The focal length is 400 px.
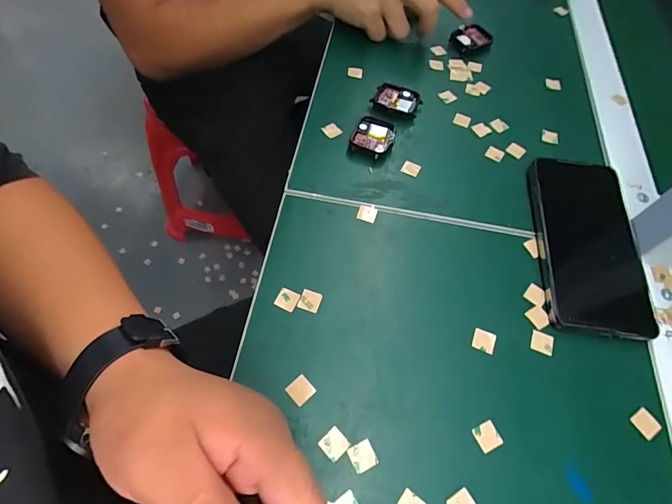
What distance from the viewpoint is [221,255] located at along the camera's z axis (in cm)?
111.7

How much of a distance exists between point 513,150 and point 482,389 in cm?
23.8

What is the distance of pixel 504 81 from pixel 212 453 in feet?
1.499

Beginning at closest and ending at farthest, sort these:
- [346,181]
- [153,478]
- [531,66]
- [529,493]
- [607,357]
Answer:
[153,478] → [529,493] → [607,357] → [346,181] → [531,66]

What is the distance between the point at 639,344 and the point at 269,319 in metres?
0.274

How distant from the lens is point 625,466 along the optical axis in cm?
25.8

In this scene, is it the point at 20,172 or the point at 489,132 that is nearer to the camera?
the point at 20,172

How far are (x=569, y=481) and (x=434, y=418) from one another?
89mm

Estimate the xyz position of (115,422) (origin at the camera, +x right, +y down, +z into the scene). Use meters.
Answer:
(-0.100, 0.078, 0.181)

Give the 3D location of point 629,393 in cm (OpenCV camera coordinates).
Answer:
(20.6, 10.0, 28.0)

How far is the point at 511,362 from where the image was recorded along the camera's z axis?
0.289 m

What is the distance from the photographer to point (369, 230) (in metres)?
0.340

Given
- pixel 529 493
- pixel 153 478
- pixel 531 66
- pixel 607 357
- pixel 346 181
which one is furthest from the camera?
pixel 531 66

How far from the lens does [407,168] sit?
370 mm

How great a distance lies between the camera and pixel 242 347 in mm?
279

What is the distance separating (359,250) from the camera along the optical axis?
32.9cm

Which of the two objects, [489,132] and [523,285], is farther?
[489,132]

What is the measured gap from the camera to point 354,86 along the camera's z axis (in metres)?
0.441

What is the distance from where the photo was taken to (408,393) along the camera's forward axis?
273 mm

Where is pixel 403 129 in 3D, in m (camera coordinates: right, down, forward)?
(0.067, -0.121, 0.395)

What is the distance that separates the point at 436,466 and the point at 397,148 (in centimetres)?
26.9

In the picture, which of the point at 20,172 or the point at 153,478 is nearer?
the point at 153,478

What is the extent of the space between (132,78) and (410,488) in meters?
2.174
